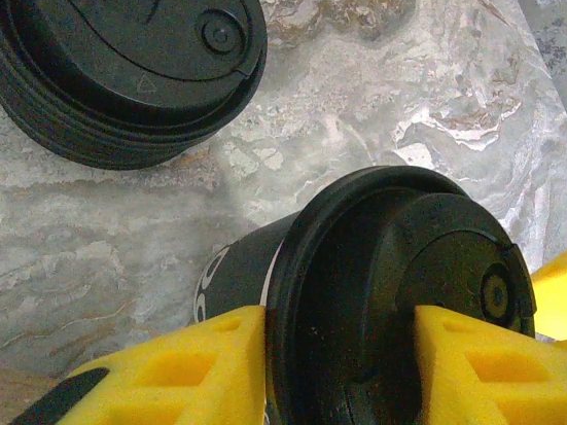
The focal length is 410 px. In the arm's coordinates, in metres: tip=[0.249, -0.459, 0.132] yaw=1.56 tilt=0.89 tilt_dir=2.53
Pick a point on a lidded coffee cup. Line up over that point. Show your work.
Lidded coffee cup: at (391, 272)
Going straight down, the gripper lands at: (339, 330)
Error right in the picture ≈ 0.005 m
Error up in the picture ≈ 0.012 m
Picture right, in the arm's axes = (cos(yaw), sin(yaw)) = (cos(1.56), sin(1.56)) = (0.011, 1.000)
Picture up, in the arm's axes = (-sin(yaw), cos(yaw)) = (-1.000, 0.011)
Move = error right * picture right + error up * picture up = 0.005 * (0.011, 1.000) + 0.012 * (-1.000, 0.011) = (-0.012, 0.005) m
New position = tip + move = (0.249, -0.459) + (-0.012, 0.005) = (0.237, -0.454) m
Length of the move = sqrt((-0.012)^2 + 0.005^2) = 0.013 m
Already lined up (within 0.02 m)? 0.013 < 0.02, so yes
